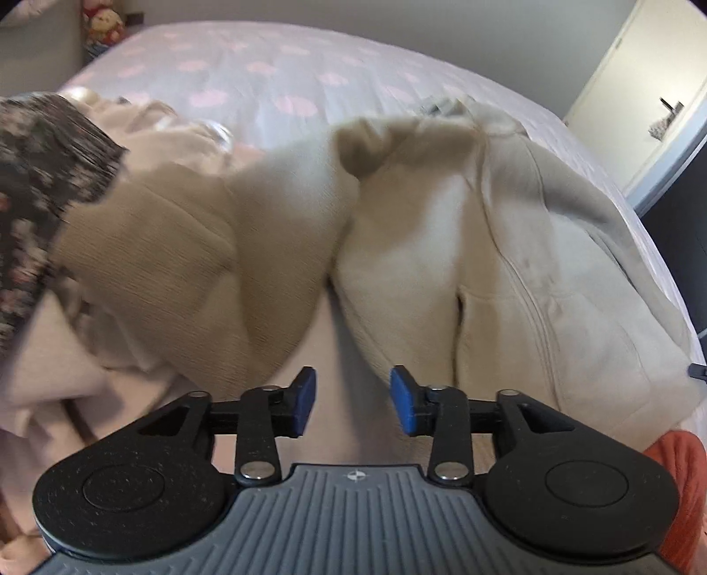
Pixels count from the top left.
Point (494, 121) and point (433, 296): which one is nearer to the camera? point (433, 296)
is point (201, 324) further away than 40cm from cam no
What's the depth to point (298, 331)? 27.0cm
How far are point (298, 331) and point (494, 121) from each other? 43.7cm
